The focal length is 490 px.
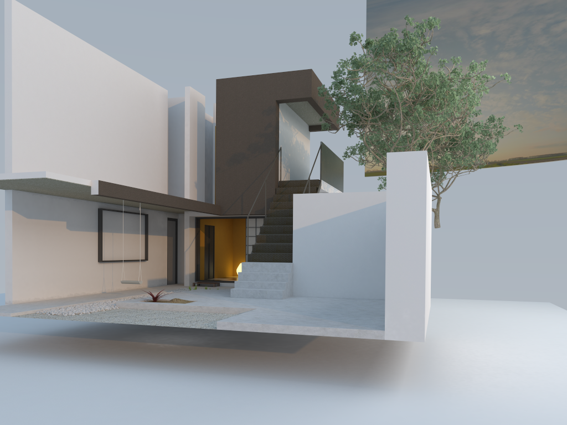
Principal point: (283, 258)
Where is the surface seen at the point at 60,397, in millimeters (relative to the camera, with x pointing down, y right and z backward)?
(1645, -2647, -5807)

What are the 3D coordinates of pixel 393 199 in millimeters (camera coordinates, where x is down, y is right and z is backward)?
(-741, 1376, -6120)

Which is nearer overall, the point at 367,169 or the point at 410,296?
the point at 410,296

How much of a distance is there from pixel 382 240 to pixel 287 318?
3745 mm

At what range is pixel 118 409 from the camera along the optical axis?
17.6ft

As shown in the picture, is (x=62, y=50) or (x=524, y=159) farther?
(x=524, y=159)

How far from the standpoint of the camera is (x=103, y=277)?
39.0ft

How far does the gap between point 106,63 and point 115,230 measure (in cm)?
406

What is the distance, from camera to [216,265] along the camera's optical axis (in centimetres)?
1597

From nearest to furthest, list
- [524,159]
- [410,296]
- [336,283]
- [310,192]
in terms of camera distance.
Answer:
[410,296] < [336,283] < [310,192] < [524,159]

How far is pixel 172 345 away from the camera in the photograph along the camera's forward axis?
8.96m

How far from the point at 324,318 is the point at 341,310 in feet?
3.35

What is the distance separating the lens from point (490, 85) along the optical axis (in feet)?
71.0

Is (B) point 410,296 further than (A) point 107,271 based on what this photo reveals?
No

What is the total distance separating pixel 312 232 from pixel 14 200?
5.92 m

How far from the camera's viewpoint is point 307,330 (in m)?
6.48

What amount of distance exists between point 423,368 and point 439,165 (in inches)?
483

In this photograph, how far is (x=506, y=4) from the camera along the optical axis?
2119 cm

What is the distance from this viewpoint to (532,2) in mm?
20537

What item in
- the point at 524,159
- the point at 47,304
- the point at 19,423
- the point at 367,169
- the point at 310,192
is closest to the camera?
the point at 19,423

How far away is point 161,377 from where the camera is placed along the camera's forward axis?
6.75 metres

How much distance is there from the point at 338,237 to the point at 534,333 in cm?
470

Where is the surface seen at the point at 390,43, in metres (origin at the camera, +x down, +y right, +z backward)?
(-4.04, 2.01, -9.18)
